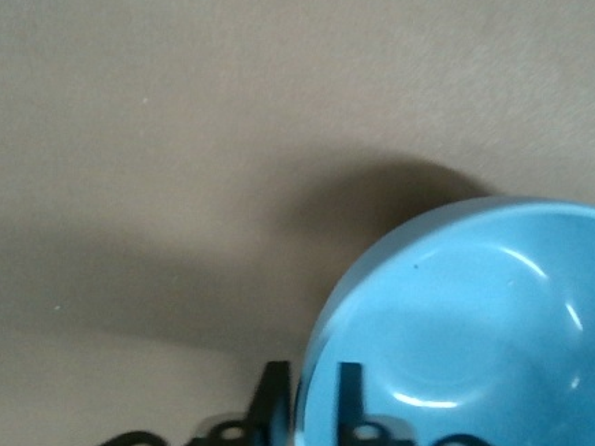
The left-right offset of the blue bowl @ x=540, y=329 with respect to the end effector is 0.081 m to the right.
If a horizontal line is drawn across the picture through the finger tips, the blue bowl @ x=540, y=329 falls above it.
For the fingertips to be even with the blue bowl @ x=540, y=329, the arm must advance 0.031 m.
